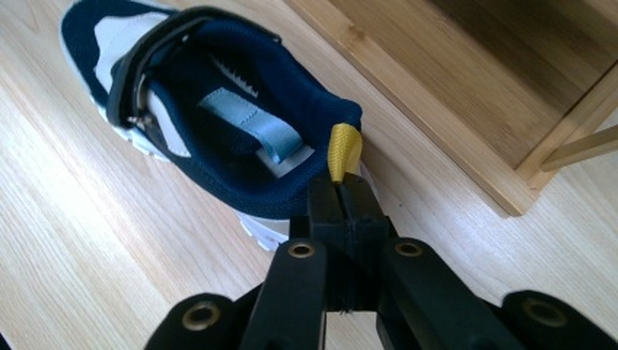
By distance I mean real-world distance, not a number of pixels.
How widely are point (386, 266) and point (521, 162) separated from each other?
191 millimetres

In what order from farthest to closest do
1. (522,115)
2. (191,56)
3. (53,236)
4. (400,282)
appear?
(522,115) > (53,236) > (191,56) > (400,282)

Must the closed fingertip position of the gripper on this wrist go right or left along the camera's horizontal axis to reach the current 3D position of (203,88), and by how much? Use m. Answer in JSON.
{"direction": "left", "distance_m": 0.053}

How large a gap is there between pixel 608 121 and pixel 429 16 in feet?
0.484

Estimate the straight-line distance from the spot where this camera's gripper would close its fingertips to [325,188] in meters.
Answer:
0.015

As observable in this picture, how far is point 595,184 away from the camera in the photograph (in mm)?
216

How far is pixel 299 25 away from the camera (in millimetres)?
239

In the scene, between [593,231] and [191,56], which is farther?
[593,231]

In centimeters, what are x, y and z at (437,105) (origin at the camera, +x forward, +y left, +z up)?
(21.9, -9.0, 4.8)

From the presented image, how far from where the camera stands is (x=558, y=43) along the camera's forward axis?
23.5 cm

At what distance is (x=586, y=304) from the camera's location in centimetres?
19.8

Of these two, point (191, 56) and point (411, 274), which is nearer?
point (411, 274)

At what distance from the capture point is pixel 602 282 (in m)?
0.201

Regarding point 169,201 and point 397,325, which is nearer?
point 397,325

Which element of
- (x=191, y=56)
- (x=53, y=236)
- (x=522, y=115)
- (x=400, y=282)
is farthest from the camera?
(x=522, y=115)

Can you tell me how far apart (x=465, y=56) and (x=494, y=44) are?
2.5 centimetres

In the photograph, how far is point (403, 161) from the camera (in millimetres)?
217

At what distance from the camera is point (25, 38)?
0.757 ft

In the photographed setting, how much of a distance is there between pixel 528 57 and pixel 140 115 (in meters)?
0.261

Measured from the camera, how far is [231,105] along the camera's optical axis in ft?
0.443

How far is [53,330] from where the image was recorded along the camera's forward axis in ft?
0.617

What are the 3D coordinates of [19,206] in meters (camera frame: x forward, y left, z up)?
(0.204, 0.187, -0.021)

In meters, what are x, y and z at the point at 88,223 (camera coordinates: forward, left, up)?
(0.202, 0.142, -0.032)

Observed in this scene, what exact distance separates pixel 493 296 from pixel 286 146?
6.50 inches

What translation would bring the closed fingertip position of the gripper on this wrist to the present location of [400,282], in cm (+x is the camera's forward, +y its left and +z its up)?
(-4.9, -0.9, -1.5)

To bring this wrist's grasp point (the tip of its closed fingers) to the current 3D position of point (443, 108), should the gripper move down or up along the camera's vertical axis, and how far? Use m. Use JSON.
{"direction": "up", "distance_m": 0.052}

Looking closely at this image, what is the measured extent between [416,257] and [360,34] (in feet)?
0.658
